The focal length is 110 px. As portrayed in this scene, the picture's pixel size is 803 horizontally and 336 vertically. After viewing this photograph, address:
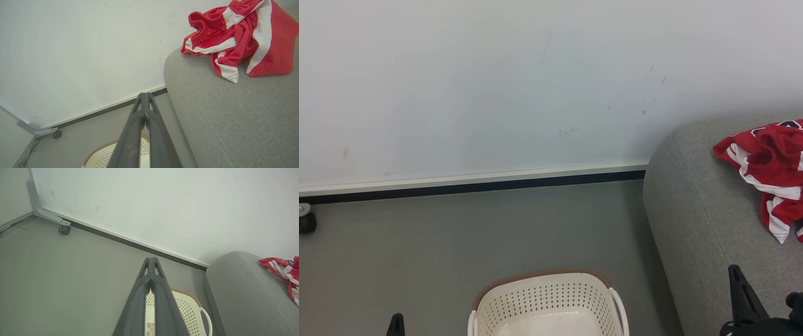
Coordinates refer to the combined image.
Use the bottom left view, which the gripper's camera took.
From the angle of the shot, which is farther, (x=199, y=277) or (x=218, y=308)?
(x=199, y=277)

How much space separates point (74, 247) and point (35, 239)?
0.192m

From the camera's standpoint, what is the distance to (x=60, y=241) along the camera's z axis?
59.9 cm

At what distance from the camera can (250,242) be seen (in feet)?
2.286

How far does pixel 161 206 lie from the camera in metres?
0.603

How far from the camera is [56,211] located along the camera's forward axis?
647 mm

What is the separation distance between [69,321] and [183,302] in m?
0.466

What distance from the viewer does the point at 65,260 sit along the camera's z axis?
54.2cm

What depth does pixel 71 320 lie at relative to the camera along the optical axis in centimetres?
39.5

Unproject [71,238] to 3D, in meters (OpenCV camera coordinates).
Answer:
(-0.464, -0.111, 0.643)

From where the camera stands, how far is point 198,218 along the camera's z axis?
62.8 cm

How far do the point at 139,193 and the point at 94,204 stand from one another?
0.264 meters

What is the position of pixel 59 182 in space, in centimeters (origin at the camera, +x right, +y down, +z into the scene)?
(-47.9, -38.9, 55.2)

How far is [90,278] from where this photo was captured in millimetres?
532

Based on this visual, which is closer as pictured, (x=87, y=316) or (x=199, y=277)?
(x=87, y=316)

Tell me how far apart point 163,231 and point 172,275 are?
29.0 cm
